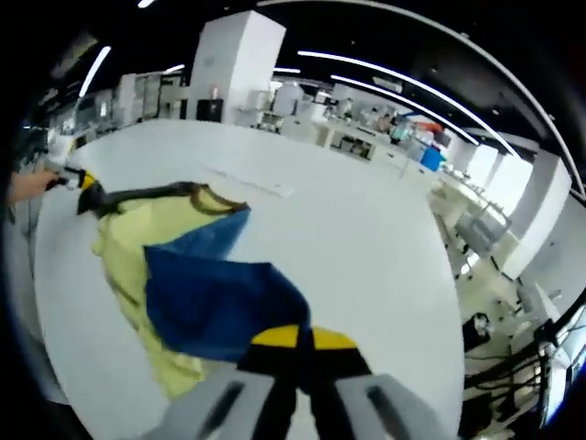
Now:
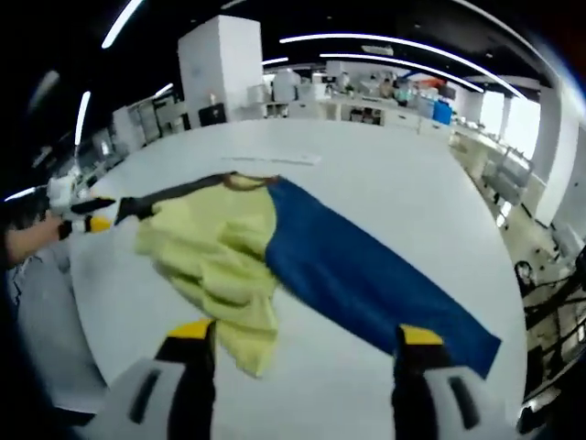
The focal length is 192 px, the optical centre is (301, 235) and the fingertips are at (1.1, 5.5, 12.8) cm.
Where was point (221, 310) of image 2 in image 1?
[154, 341]
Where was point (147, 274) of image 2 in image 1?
[96, 278]
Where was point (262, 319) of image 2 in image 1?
[188, 361]
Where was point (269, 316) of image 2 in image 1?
[195, 360]
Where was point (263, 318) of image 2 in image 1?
[189, 360]
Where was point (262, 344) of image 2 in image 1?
[186, 380]
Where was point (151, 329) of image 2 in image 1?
[90, 342]
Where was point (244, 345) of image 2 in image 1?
[171, 376]
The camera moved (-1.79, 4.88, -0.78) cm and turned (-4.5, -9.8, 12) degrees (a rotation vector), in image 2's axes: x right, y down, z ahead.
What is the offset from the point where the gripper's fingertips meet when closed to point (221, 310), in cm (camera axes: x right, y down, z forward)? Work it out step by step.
Same point in image 1: (154, 341)
Lens distortion: too large to triangulate
Depth ≈ 17.8 cm
Right of the camera ≈ -8.4 cm
Down from the camera ≈ 7.9 cm
Offset = (right, down, depth) - fingertips = (-8.4, 7.9, 17.8) - (1.1, 5.5, 12.8) = (-9.5, 2.4, 5.0) cm
Is that point where the fingertips would close? no
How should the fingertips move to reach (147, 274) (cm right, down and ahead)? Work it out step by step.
Same point in image 1: (96, 278)
Lens distortion: too large to triangulate
Depth ≈ 21.9 cm
Right of the camera ≈ -23.4 cm
Down from the camera ≈ 6.0 cm
Offset = (right, down, depth) - fingertips = (-23.4, 6.0, 21.9) - (1.1, 5.5, 12.8) = (-24.5, 0.5, 9.1) cm
Is that point where the fingertips would close? no
